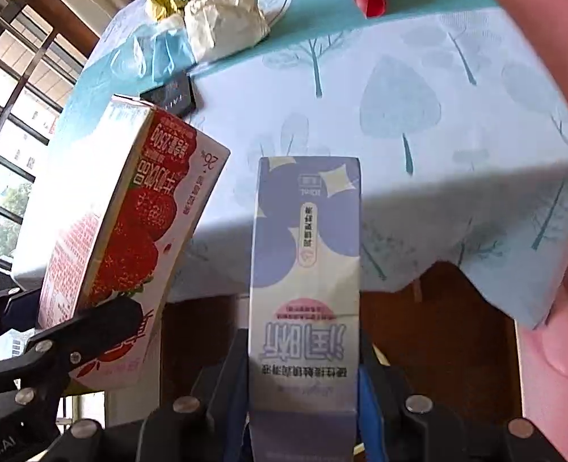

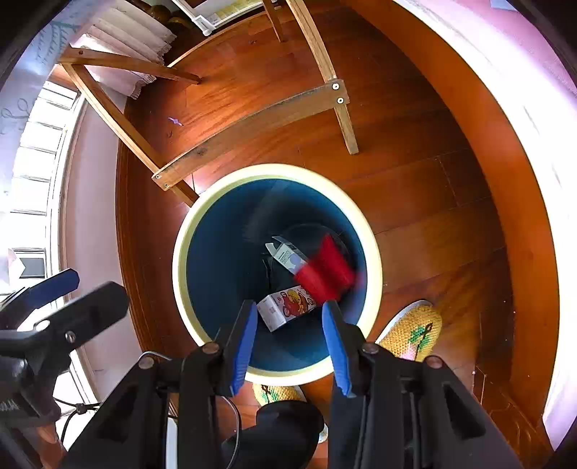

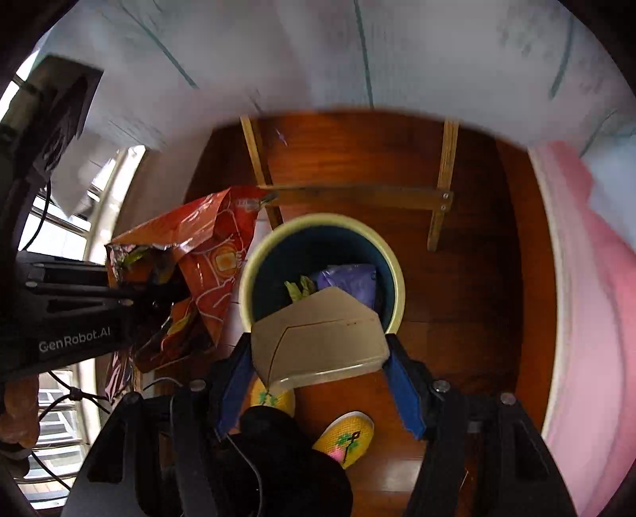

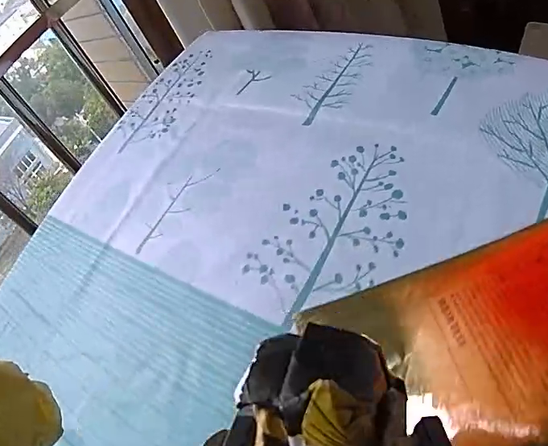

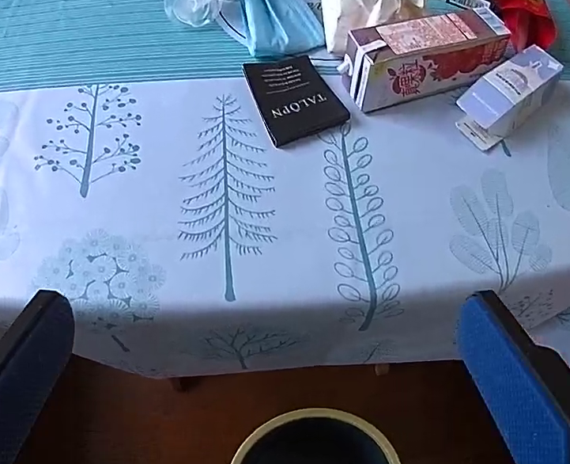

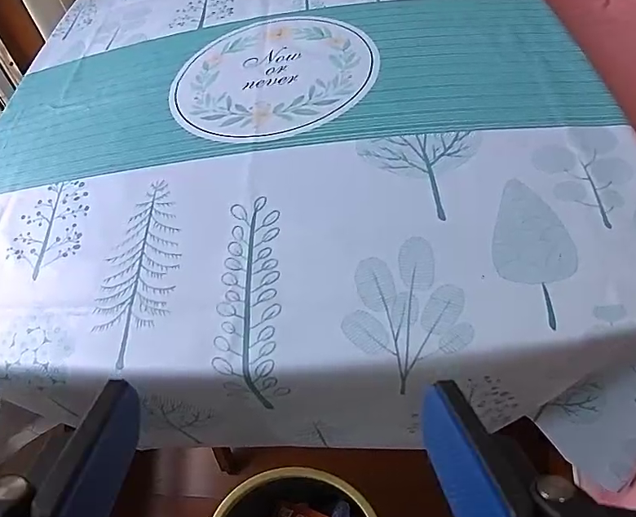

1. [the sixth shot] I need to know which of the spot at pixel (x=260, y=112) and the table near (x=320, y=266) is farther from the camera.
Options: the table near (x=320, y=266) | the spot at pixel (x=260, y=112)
the spot at pixel (x=260, y=112)
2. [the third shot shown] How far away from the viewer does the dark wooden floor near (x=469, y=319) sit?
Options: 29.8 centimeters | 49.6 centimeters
49.6 centimeters
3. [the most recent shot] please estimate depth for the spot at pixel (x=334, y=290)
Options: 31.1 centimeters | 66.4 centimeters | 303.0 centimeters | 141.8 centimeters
31.1 centimeters
